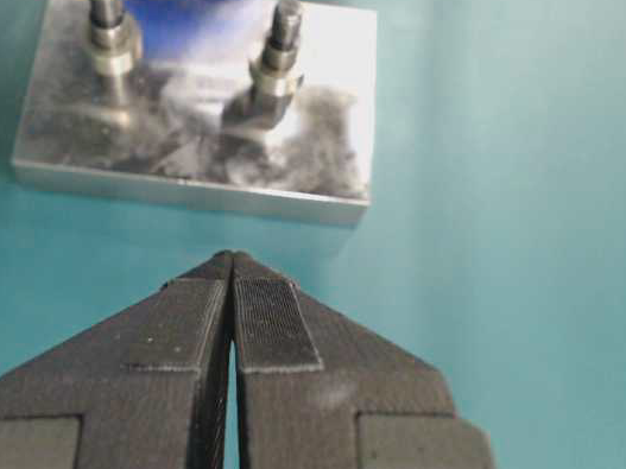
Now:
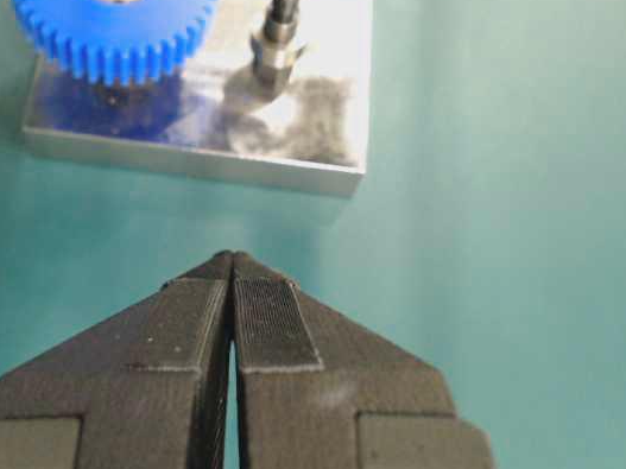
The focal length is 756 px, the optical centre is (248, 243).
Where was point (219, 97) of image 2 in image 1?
[216, 127]
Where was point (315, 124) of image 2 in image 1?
[317, 153]
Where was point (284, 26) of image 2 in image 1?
[284, 54]
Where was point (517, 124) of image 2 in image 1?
[527, 147]
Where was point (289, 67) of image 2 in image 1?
[289, 95]
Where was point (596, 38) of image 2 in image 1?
[609, 55]
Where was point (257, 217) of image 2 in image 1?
[257, 251]
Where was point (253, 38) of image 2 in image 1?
[252, 66]
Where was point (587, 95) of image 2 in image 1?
[600, 116]
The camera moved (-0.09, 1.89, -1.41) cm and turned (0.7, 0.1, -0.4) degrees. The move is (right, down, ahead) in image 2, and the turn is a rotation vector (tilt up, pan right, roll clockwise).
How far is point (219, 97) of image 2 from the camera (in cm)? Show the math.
Match in image 1: (216, 127)
Lens distortion: small
With the camera's turn undone = (216, 127) rotated by (-0.7, -0.1, 0.4) degrees = (216, 136)
Disparity in y = 136 − 97 = 39 px
Pixels from centre = 136 − 243 = -107 px
Depth = (focal length × move down − pixels from centre × move ahead) ÷ disparity = (756 × 1.89 − (-107) × (-1.41)) ÷ 39 = (1428.84 − 150.87) ÷ 39 = 1277.97 ÷ 39 = 32.8 cm
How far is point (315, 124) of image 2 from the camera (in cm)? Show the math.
Match in image 1: (317, 153)
Lens distortion: small
With the camera's turn undone = (317, 153) rotated by (-0.7, -0.1, 0.4) degrees = (316, 163)
Disparity in y = 163 − 124 = 39 px
Pixels from centre = 163 − 243 = -80 px
Depth = (focal length × move down − pixels from centre × move ahead) ÷ disparity = (756 × 1.89 − (-80) × (-1.41)) ÷ 39 = (1428.84 − 112.8) ÷ 39 = 1316.04 ÷ 39 = 33.7 cm
